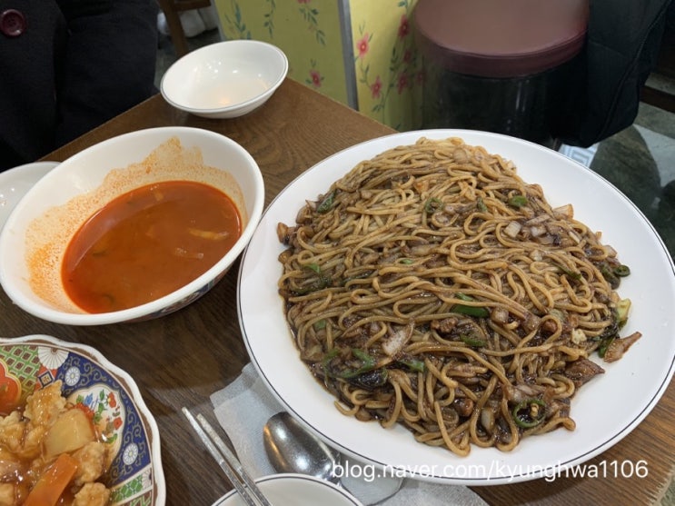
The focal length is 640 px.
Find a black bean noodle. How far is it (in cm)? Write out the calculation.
Pixel: (450, 296)
Endpoints: (278, 231), (616, 359)
Size in pixels = sqrt((616 - 278)^2 + (359 - 231)^2) = 361 px
Real size ≈ 26.4 cm
Distance = focal length * real size / size in pixels = 640 * 26.4 / 361 = 46.8 cm
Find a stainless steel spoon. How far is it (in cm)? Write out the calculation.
Pixel: (298, 449)
Endpoints: (264, 426), (339, 478)
Size in pixels = sqrt((339 - 264)^2 + (478 - 426)^2) = 91 px
Real size ≈ 6.0 cm
Distance = focal length * real size / size in pixels = 640 * 6.0 / 91 = 42.2 cm
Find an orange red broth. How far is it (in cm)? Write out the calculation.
Pixel: (149, 244)
Endpoints: (64, 286), (233, 203)
Size in pixels = sqrt((233 - 64)^2 + (286 - 203)^2) = 188 px
Real size ≈ 14.7 cm
Distance = focal length * real size / size in pixels = 640 * 14.7 / 188 = 50.0 cm
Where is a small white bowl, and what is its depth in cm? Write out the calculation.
Pixel: (224, 78)
Endpoints: (162, 93), (287, 64)
Size in pixels = sqrt((287 - 162)^2 + (93 - 64)^2) = 128 px
Real size ≈ 13.5 cm
Distance = focal length * real size / size in pixels = 640 * 13.5 / 128 = 67.5 cm
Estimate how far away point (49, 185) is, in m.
0.505
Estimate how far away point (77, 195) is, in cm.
52.2
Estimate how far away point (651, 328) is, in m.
0.434
